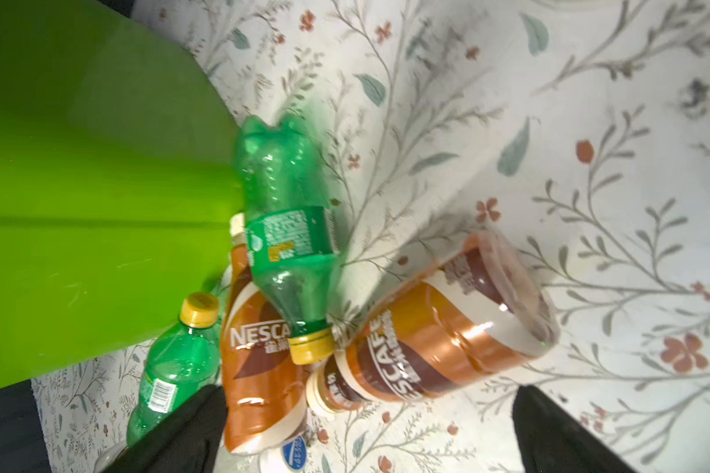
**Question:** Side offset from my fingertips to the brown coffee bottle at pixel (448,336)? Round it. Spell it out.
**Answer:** right by three centimetres

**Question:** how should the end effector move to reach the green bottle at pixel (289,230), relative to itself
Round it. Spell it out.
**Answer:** left by five centimetres / up by zero centimetres / forward by eleven centimetres

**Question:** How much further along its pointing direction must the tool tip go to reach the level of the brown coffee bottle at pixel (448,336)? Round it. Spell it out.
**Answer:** three centimetres

